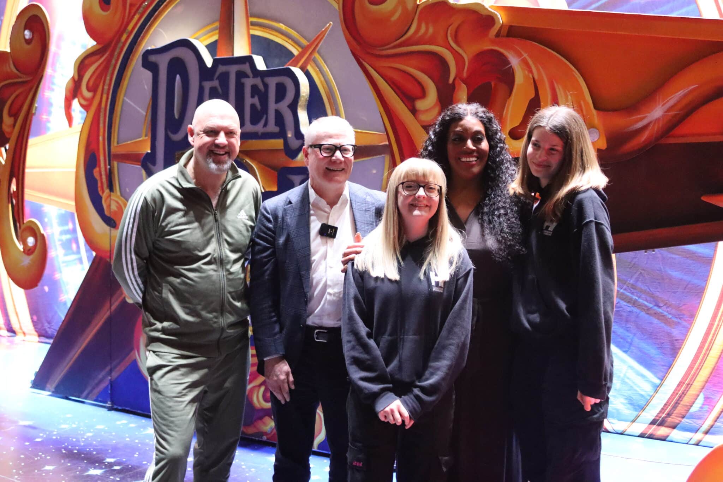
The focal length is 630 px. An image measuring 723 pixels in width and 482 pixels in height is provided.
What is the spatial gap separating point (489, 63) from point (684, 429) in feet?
6.54

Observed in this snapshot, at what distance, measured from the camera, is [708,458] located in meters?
2.36

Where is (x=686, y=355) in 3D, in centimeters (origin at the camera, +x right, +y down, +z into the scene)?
(155, 55, 301)

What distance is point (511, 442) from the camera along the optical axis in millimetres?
2383

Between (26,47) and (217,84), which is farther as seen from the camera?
(26,47)

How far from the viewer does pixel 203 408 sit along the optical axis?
264 cm

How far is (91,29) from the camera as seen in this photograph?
4277mm

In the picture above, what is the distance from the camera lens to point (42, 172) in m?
4.80

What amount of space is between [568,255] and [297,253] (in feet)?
3.25

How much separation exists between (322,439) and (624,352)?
1.69 m

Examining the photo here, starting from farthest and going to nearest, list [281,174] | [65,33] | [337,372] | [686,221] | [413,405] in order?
[65,33] > [281,174] > [686,221] > [337,372] > [413,405]

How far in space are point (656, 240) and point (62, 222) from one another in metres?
4.04

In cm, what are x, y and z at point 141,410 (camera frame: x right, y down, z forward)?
(-147, 113, 421)

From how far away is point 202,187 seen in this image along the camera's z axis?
8.58 ft

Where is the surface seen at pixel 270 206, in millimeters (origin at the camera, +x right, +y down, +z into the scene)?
(-361, -136, 2508)

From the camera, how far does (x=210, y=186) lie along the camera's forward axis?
2621mm

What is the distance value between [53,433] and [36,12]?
308cm

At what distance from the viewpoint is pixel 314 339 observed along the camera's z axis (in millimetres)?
2410

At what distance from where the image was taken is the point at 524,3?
10.1ft

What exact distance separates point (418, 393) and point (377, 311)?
0.30 meters

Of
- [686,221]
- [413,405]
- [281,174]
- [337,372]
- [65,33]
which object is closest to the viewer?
[413,405]

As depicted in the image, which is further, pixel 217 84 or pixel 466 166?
pixel 217 84

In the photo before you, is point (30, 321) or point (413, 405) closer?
point (413, 405)
